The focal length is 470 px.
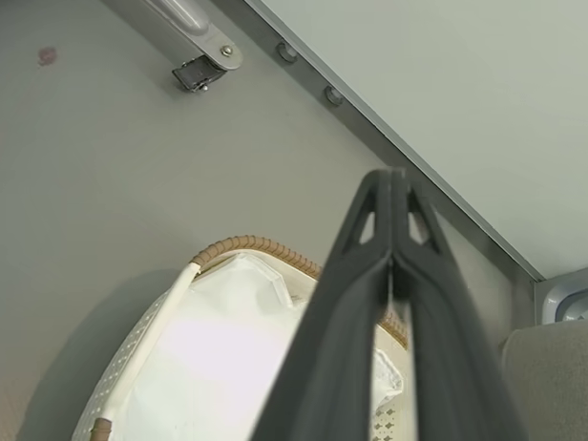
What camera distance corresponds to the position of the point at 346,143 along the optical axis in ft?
2.526

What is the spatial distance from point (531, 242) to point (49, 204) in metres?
0.741

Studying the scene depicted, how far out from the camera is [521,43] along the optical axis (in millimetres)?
536

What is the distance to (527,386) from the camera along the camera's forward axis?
583mm

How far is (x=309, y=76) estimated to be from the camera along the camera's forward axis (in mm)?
766

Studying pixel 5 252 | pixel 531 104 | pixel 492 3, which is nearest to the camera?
pixel 5 252

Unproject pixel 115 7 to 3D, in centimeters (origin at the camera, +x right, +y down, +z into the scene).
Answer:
(-22.1, -26.5, 58.9)

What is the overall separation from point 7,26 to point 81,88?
9.3 centimetres

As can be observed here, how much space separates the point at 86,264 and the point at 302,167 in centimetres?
31.4

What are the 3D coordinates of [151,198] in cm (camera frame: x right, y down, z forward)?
(-15.3, -2.7, 54.6)

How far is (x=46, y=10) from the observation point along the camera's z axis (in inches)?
21.24

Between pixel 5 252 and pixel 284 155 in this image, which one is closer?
pixel 5 252

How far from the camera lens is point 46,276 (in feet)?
1.530

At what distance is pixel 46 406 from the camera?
0.438 m

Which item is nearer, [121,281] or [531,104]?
[121,281]

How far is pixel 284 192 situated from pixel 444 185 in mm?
294

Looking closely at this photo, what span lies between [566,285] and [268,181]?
61.6 cm

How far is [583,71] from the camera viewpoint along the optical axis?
0.531m

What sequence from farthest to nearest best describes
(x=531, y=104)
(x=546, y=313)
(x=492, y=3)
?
(x=546, y=313)
(x=531, y=104)
(x=492, y=3)

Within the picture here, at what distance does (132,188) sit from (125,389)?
0.264 m

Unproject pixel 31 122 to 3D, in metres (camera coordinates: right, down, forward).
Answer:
(-0.258, -0.099, 0.498)

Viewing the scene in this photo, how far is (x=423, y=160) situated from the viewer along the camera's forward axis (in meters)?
0.748

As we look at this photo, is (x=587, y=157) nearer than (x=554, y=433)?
No
